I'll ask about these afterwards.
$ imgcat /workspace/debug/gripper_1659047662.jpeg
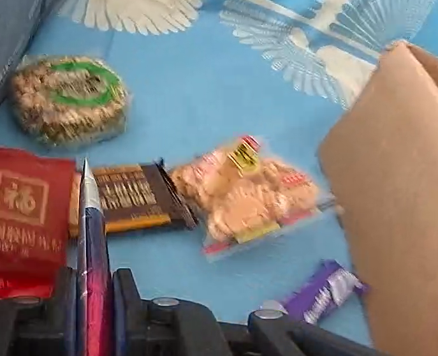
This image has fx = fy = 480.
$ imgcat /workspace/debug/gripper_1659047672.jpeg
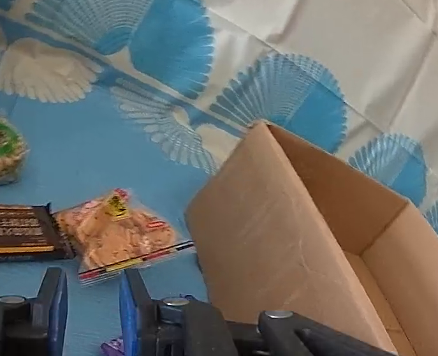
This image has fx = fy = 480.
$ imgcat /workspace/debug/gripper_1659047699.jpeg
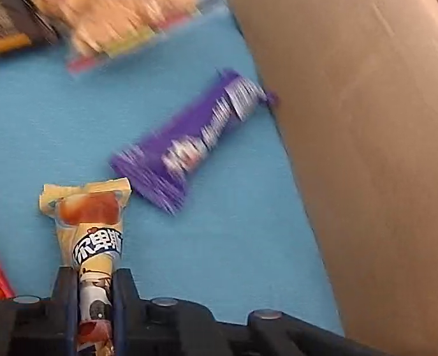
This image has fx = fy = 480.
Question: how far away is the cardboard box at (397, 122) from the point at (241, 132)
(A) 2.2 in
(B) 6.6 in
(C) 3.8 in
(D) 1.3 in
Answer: (C) 3.8 in

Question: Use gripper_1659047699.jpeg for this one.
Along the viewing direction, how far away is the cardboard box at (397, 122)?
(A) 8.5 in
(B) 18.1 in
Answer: (A) 8.5 in

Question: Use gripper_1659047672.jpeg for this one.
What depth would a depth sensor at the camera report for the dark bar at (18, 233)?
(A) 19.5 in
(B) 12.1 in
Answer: (B) 12.1 in

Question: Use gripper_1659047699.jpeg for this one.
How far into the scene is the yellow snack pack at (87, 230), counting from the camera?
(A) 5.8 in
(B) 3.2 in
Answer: (A) 5.8 in

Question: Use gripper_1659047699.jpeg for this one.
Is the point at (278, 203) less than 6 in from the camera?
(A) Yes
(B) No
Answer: (B) No

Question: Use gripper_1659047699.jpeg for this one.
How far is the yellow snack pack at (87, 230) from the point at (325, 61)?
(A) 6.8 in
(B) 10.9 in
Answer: (A) 6.8 in

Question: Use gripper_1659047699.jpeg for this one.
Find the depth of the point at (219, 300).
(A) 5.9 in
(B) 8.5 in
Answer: (B) 8.5 in

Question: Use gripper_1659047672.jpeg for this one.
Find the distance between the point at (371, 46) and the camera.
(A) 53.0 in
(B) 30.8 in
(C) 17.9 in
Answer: (B) 30.8 in

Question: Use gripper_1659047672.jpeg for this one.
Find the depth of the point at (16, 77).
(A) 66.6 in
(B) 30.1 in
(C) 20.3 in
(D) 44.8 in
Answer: (C) 20.3 in

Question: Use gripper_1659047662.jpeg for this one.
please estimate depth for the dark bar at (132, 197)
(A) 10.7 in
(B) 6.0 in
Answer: (A) 10.7 in

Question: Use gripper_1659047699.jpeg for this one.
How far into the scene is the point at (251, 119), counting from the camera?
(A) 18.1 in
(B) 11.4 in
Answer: (B) 11.4 in

